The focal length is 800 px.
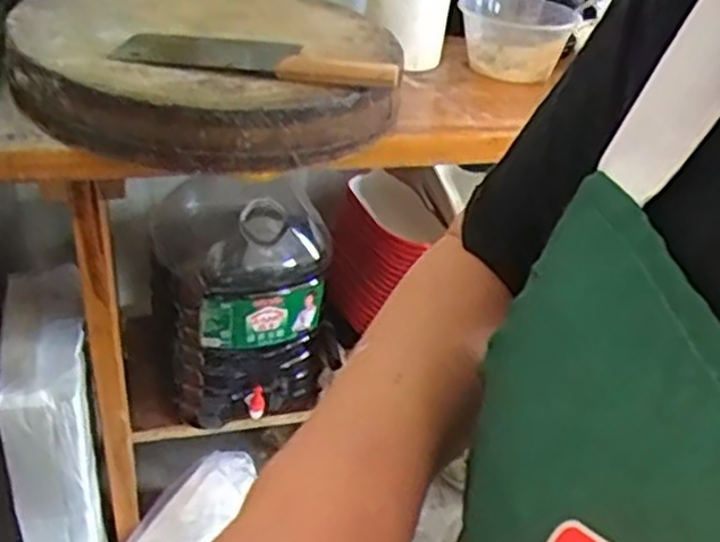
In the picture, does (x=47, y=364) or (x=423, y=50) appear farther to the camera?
(x=423, y=50)

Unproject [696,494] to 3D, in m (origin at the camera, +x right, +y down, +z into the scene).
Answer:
(0.066, 0.044, 0.154)

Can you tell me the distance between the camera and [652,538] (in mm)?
161

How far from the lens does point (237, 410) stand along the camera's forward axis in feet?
4.148

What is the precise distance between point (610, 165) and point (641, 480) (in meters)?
0.093

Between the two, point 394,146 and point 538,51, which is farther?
point 538,51

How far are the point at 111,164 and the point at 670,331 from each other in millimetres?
710

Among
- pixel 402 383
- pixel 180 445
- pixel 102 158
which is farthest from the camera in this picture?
pixel 180 445

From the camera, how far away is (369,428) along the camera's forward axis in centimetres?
25.2

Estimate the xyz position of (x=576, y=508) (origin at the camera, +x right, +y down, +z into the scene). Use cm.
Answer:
(5.1, 5.6, 18.5)

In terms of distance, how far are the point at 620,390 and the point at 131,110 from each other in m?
0.632

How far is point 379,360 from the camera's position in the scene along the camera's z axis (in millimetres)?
293

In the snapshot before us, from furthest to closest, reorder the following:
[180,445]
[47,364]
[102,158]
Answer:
[180,445]
[47,364]
[102,158]

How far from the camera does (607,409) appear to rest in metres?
0.190

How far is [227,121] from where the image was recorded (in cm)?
76.1

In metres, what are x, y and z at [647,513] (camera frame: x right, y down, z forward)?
(0.060, 0.051, 0.164)

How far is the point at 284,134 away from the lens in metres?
0.793

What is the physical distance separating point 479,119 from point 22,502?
2.399 ft

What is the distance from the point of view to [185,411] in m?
1.248

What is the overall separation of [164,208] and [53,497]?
485 millimetres

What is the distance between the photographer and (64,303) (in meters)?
1.045

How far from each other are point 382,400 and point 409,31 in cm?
93.0
